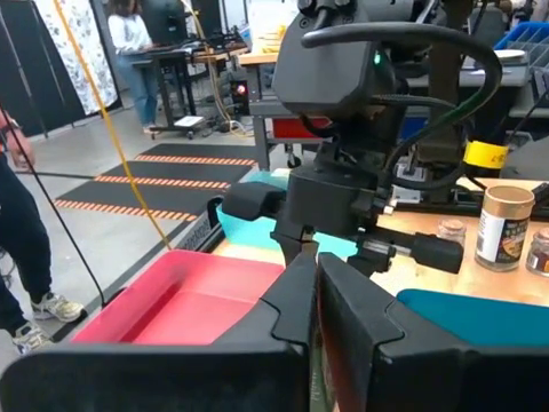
How far from the camera would you say the spot at pixel [156, 244] is? [m] 2.39m.
Please tell me the depth of the spot at pixel [249, 198] as seen from the camera. [m] 0.30m.
From the camera, how far is the spot at pixel [128, 373]? [m] 0.04m.
Say which is nearer to the lens: the spot at pixel [79, 290] or the spot at pixel [185, 107]. The spot at pixel [79, 290].
